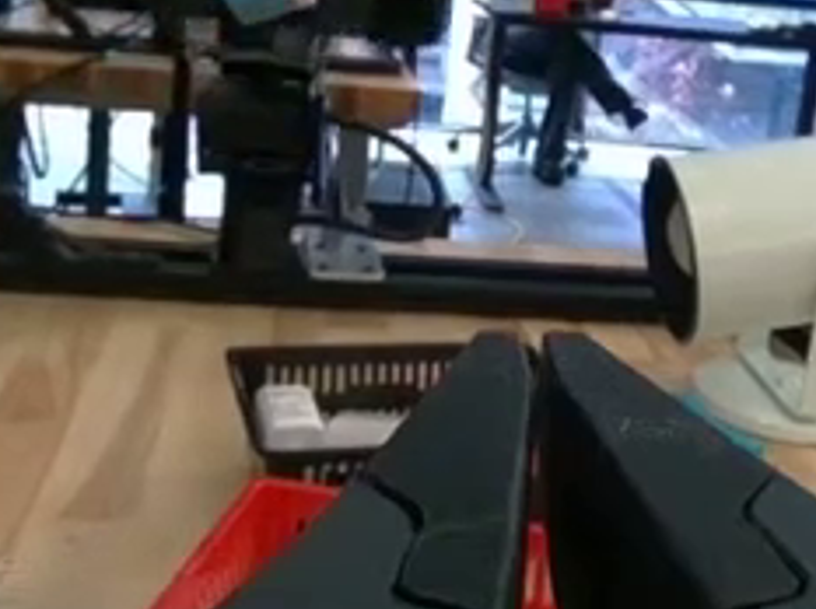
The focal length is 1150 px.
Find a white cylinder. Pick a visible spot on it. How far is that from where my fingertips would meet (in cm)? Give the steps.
Where the fingertips would meet: at (557, 391), depth ~ 10.9 cm
White cylinder: at (800, 243), depth ~ 60.2 cm
Ahead = object depth - fingertip depth = 60.2 - 10.9 = 49.3 cm
Right of the fingertips ~ 17.6 cm
Down from the fingertips ~ 0.6 cm
Straight-line distance = sqrt(ahead**2 + right**2 + down**2) = sqrt(49.3**2 + 17.6**2 + 0.6**2) = 52.4 cm
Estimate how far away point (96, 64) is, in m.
1.676
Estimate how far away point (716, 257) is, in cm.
60.2
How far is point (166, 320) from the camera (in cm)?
71.5
